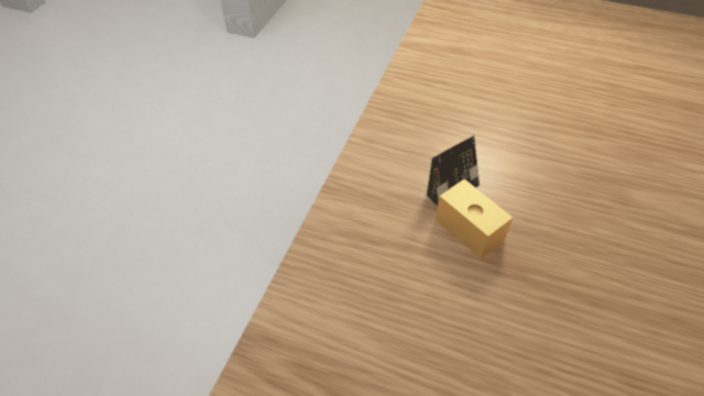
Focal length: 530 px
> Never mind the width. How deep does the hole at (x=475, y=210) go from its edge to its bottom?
0.5 cm
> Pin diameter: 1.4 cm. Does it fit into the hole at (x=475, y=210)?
yep
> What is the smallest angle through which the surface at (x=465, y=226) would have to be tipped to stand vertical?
1 deg
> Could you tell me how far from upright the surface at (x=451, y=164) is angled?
21 deg
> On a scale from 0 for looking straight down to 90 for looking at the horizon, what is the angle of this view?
40 deg
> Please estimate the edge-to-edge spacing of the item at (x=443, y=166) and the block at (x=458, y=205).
0.7 cm
